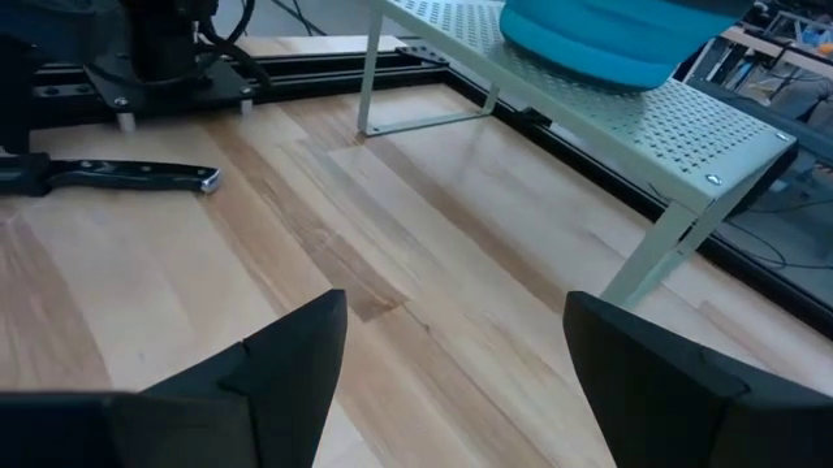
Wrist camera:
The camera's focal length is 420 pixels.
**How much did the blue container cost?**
The photo doesn't show its price, so I can't tell.

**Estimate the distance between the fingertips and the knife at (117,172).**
30.7 cm

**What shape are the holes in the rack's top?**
They look small and round.

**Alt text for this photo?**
A robot gripper's view of a wooden work surface with a perforated metal rack and a black-handled utensil.

